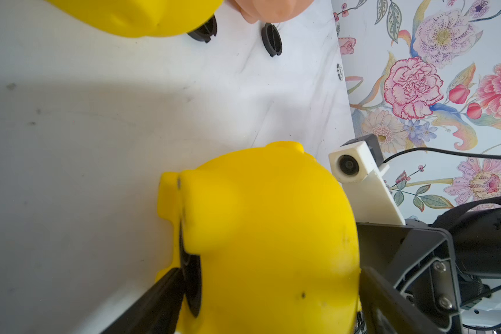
<question>What horizontal-and-vertical displacement aligns the gripper with the peach-pink piggy bank? Reply in plain English.</question>
<answer>Lining the jaws up with the peach-pink piggy bank requires a translation of 0.000 metres left and 0.125 metres up.</answer>
